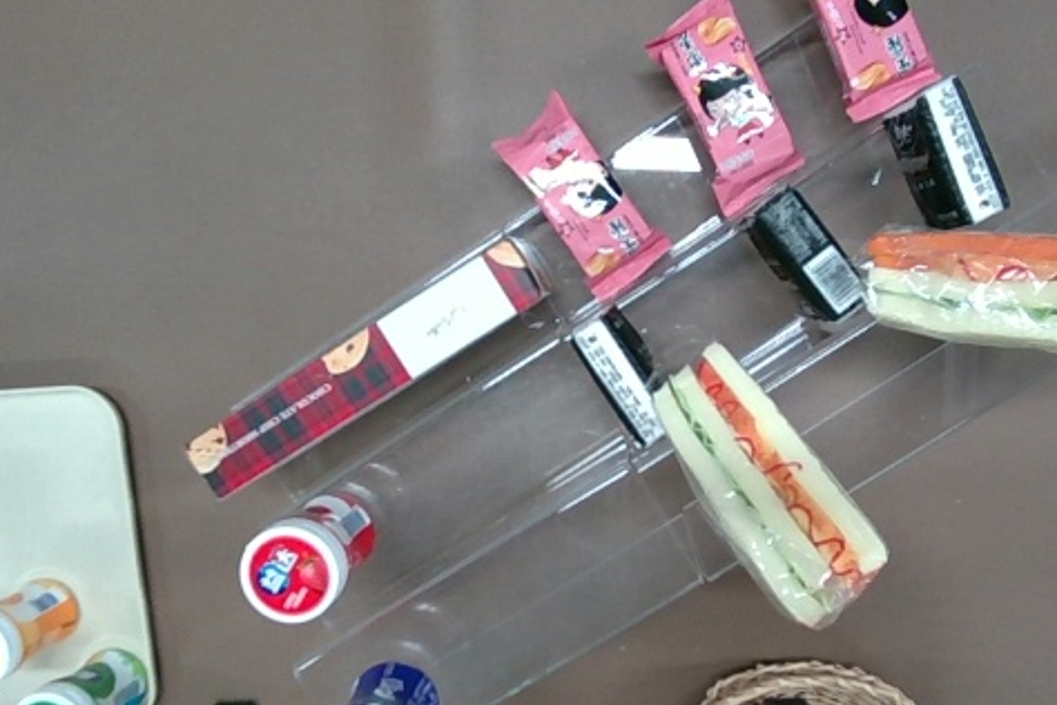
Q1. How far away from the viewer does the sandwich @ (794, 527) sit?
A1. Maybe 380 millimetres.

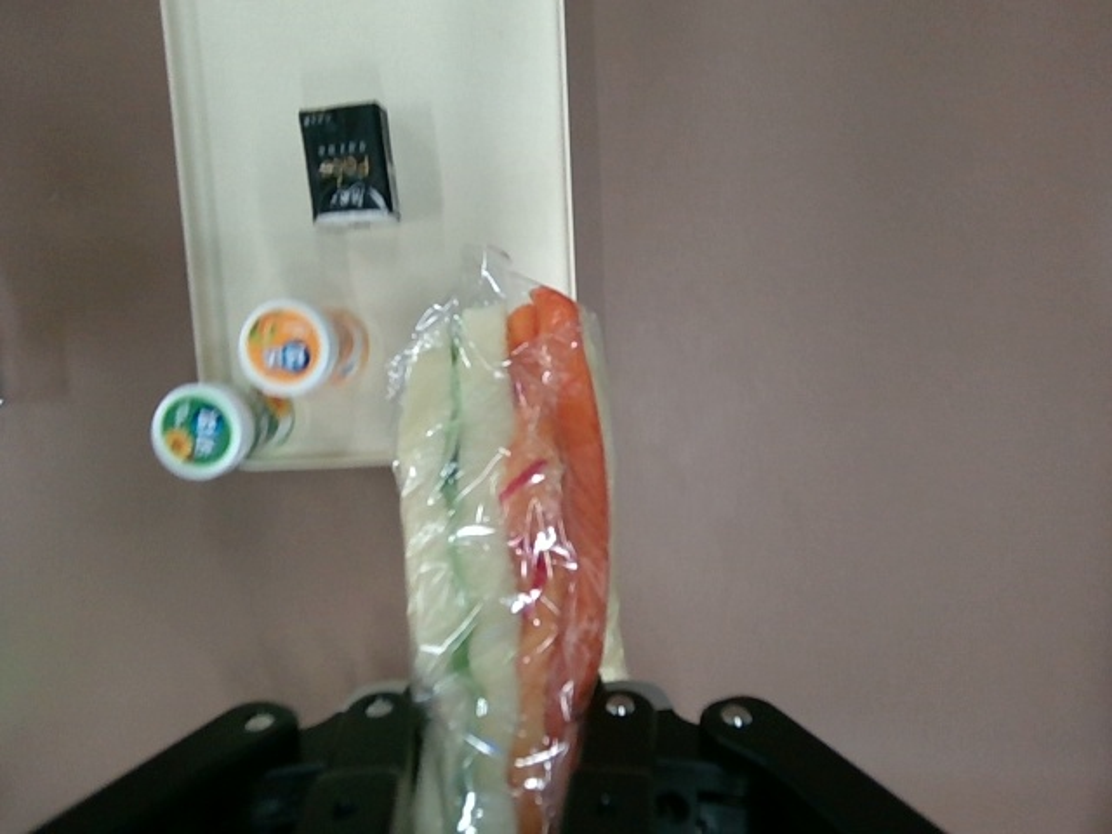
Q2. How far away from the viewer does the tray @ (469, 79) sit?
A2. Maybe 449 millimetres.

